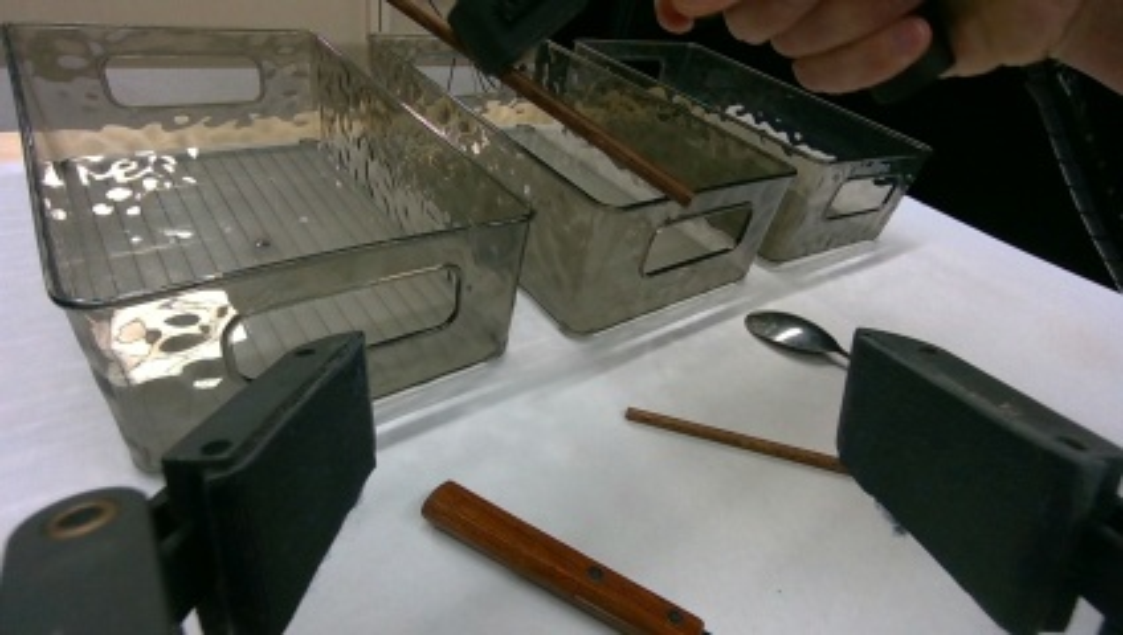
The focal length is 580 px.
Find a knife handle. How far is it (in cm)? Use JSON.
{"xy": [480, 525], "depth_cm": 19.1}
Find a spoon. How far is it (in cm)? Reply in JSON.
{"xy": [777, 326], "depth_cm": 33.3}
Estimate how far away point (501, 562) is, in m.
0.188
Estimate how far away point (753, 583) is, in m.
0.205
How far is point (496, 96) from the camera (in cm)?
49.1
